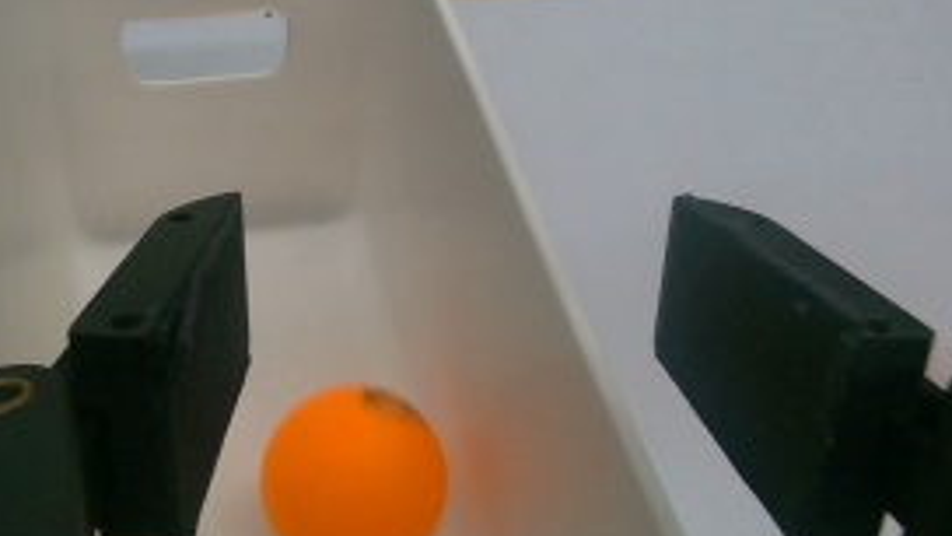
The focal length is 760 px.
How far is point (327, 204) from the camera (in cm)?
23.8
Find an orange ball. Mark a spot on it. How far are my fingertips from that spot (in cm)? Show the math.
Where the fingertips would meet: pixel (445, 255), depth: about 11.2 cm
Orange ball: pixel (358, 481), depth: about 15.9 cm
Ahead = object depth - fingertip depth = 15.9 - 11.2 = 4.7 cm
Right of the fingertips: about -1.4 cm
Down from the fingertips: about 4.8 cm
Total distance = sqrt(ahead^2 + right^2 + down^2) = sqrt(4.7^2 + (-1.4)^2 + 4.8^2) = 6.9 cm
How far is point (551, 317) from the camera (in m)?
0.129
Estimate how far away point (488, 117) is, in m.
0.145
